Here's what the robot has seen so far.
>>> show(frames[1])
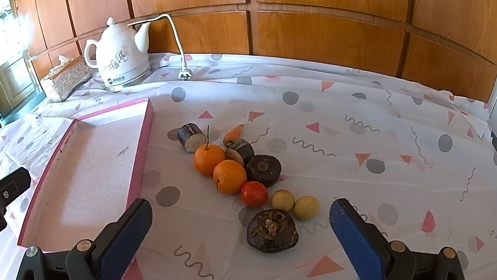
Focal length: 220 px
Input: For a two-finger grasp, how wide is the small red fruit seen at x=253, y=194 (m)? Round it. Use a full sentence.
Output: Edge to edge, the small red fruit seen at x=253, y=194 spans 0.03 m.
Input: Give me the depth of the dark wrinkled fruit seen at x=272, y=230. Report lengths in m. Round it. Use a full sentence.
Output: Seen from the camera, the dark wrinkled fruit seen at x=272, y=230 lies at a depth of 0.18 m.
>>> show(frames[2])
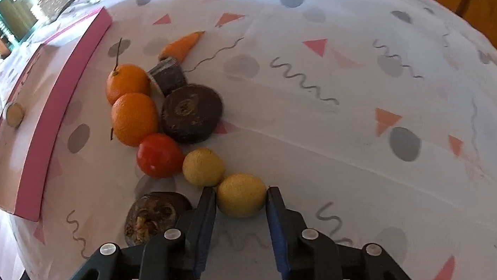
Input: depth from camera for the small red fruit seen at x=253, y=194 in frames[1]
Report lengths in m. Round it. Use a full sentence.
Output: The small red fruit seen at x=253, y=194 in frames[1] has a depth from the camera of 0.22 m.
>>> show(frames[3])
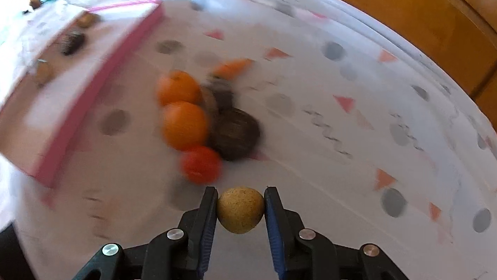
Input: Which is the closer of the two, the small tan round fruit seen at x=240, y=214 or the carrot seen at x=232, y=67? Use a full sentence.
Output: Of the small tan round fruit seen at x=240, y=214 and the carrot seen at x=232, y=67, the one in front from the camera's view is the small tan round fruit.
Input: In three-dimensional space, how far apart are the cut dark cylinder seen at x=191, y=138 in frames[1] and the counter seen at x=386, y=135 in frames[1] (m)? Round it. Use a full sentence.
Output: The distance separating the cut dark cylinder seen at x=191, y=138 in frames[1] and the counter seen at x=386, y=135 in frames[1] is roughly 0.32 m.
